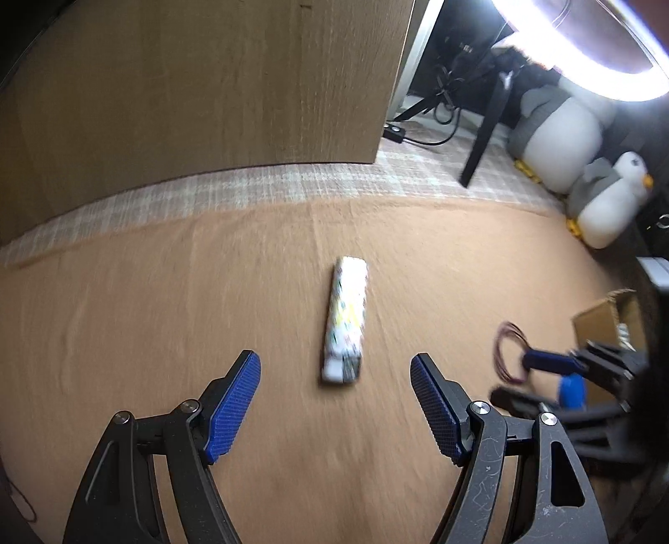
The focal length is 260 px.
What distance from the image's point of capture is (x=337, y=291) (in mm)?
166

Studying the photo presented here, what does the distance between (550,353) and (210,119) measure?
0.347 metres

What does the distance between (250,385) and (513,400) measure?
0.545 ft

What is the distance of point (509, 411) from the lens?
13.4cm

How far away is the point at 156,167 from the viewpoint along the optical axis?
18.0 cm

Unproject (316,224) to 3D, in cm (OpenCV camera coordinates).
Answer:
(-1.5, -4.8, 19.6)

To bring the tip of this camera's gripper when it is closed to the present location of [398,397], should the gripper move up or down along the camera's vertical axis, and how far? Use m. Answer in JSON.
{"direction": "down", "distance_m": 0.037}

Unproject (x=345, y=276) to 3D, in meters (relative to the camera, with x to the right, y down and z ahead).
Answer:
(0.006, -0.007, 0.171)

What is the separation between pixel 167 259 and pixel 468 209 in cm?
28.5

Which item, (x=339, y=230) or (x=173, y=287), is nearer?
(x=173, y=287)

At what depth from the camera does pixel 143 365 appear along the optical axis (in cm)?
13.2

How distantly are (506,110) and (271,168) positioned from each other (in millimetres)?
430

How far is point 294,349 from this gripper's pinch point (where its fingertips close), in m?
0.036

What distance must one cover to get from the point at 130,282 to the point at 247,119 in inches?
6.37

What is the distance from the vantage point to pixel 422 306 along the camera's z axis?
18.3 cm

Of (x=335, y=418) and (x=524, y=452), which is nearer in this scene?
(x=524, y=452)

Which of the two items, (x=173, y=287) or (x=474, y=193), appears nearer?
(x=173, y=287)

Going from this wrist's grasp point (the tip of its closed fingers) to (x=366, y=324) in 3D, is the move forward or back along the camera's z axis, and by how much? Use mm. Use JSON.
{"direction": "forward", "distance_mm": 40}

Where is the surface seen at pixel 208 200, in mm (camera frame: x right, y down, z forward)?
(-109, -73, 194)

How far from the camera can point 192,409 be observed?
0.223 ft

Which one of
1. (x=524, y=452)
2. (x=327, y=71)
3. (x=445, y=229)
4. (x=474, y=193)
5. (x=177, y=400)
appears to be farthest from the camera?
(x=474, y=193)

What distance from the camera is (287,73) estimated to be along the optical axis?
0.149 metres

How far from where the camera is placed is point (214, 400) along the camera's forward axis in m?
0.075

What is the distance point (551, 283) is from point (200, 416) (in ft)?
1.111

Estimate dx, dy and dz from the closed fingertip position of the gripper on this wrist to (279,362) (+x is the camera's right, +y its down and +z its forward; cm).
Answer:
(-3.4, 1.2, 2.1)

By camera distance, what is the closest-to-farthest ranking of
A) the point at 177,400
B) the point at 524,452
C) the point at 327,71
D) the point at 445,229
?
the point at 524,452, the point at 177,400, the point at 327,71, the point at 445,229

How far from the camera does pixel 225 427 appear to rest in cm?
7.2
